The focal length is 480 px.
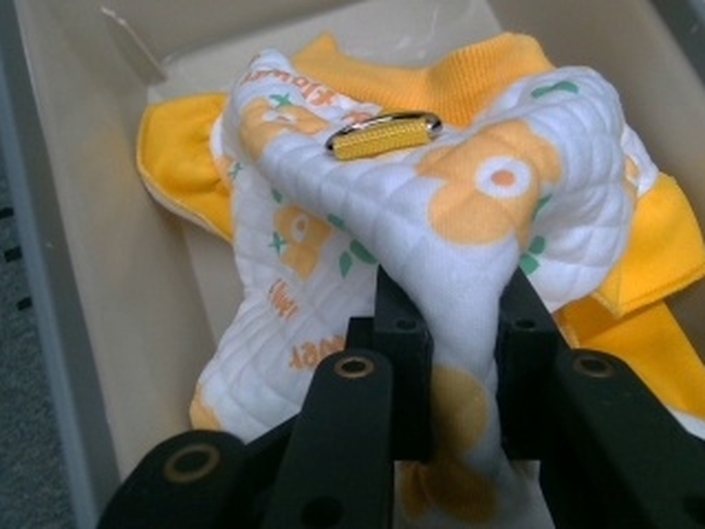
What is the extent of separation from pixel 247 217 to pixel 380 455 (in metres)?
0.11

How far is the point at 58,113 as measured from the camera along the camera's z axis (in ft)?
0.50

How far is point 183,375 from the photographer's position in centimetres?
16.4

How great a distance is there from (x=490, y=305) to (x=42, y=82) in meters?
0.15

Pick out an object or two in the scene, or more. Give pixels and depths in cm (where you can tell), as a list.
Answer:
- white quilted cloth (424, 208): 8.6 cm
- silver ring (384, 135)

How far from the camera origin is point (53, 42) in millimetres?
167

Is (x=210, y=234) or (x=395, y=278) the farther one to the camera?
(x=210, y=234)

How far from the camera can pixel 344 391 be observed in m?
0.07

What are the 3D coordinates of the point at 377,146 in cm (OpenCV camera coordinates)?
(0.6, -2.6, 10.7)

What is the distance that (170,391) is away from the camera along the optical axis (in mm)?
144

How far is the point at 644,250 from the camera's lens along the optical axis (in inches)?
5.85

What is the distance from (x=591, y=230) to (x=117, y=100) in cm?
18.7

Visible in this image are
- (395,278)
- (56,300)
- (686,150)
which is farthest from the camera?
(686,150)

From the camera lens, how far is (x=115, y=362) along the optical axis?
5.19 inches

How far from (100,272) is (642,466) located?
14.0 centimetres

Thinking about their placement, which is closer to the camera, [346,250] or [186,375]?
[346,250]

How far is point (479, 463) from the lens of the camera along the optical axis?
7.9cm

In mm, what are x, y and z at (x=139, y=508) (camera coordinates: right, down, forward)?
(-22, 26, 52)
